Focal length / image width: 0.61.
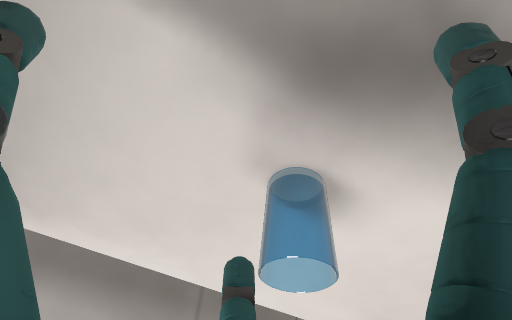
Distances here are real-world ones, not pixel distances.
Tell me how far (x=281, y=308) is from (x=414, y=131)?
0.416 meters

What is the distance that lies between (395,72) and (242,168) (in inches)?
6.18

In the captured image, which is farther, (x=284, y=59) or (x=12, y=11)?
(x=284, y=59)

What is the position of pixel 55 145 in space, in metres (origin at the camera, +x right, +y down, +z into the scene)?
(-0.194, -0.014, 0.307)

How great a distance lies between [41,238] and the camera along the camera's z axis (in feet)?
3.683

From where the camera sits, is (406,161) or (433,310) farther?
(406,161)

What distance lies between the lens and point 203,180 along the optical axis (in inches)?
12.89

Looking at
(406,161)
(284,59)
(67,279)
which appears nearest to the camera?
(284,59)

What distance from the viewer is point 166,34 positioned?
22.0 cm

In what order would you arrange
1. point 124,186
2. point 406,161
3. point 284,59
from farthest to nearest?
point 124,186 > point 406,161 > point 284,59

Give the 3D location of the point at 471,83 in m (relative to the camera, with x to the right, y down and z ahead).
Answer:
(0.070, -0.025, 0.103)

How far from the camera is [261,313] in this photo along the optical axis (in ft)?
4.669

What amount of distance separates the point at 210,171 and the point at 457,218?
260 mm

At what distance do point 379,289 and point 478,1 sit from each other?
40.7cm

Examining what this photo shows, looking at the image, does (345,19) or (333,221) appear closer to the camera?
(345,19)

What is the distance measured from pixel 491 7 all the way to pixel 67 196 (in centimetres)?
42.1

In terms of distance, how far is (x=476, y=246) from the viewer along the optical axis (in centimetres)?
6.5

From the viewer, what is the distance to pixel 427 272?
427 millimetres

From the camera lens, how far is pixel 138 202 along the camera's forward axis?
363 mm

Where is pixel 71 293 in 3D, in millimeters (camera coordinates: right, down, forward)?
(-625, 452, 1077)

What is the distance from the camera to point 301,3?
7.85 inches

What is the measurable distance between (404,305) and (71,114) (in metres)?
0.534

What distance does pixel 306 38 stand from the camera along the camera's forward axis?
0.704 feet
